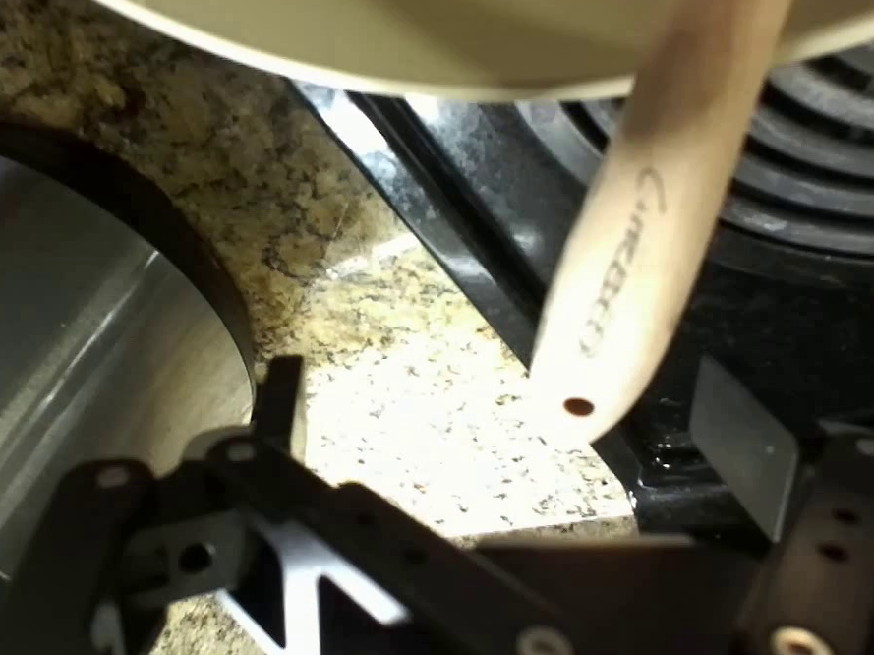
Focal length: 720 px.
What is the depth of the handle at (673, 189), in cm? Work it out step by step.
Physical span ≈ 1.8 cm
Opposite edges: (603, 162), (721, 208)
Span in the image = √((721 - 603)² + (208 - 162)²) = 127 px
Distance from the camera = focal length × physical span / span in the image = 720 × 1.8 / 127 = 10.2 cm
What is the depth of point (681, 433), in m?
0.278
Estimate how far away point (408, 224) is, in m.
0.230
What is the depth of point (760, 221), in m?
0.191
